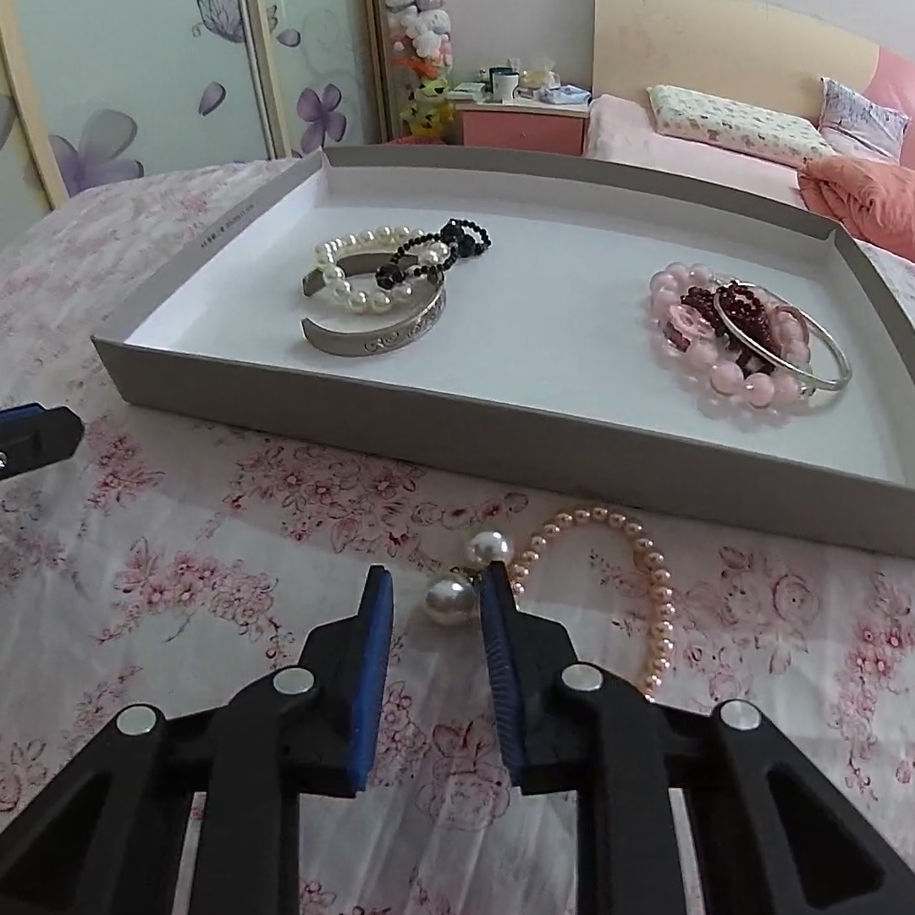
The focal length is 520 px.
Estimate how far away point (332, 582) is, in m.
0.138
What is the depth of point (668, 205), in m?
0.252
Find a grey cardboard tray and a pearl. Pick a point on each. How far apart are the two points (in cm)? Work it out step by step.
Grey cardboard tray: at (534, 447), depth ≈ 13.7 cm
Pearl: at (449, 600), depth ≈ 12.5 cm
Difference in the image plane ≈ 4.4 cm
Depth difference = 13.7 − 12.5 = 1.2 cm
Distance = √(difference in the image plane² + depth difference²) = √(4.4² + 1.2²) = 4.6 cm
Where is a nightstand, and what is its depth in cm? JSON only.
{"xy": [530, 126], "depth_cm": 157.2}
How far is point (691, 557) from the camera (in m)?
0.134
